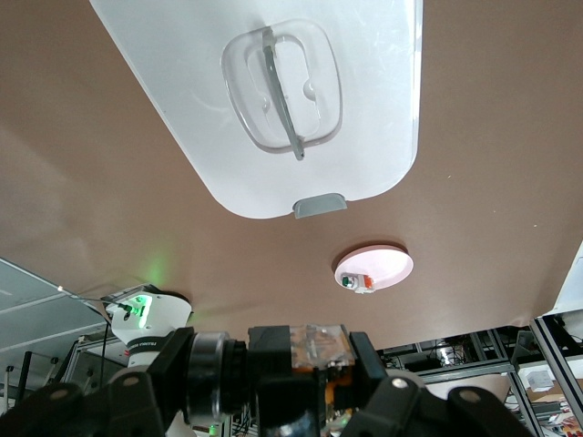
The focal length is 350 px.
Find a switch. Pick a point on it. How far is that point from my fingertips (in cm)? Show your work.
Where the fingertips would meet: pixel (272, 355), depth ≈ 16.4 cm
Switch: pixel (368, 282), depth ≈ 86.8 cm
Ahead = object depth − fingertip depth = 86.8 − 16.4 = 70.4 cm
Right of the fingertips ≈ 19.2 cm
Down from the fingertips ≈ 8.6 cm
Distance = √(ahead² + right² + down²) = √(70.4² + 19.2² + 8.6²) = 73.5 cm
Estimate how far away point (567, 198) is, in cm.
68.9
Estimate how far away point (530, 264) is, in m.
0.885
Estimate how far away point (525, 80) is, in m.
0.482
